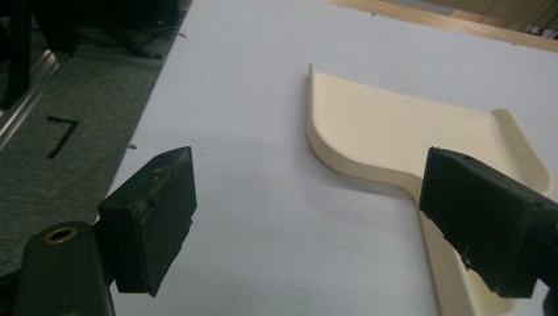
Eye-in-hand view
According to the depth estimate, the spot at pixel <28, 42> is 0.935 m from the camera.
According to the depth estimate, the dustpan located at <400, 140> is 0.215 m from the camera.
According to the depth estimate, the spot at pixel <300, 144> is 0.193 m from the camera.
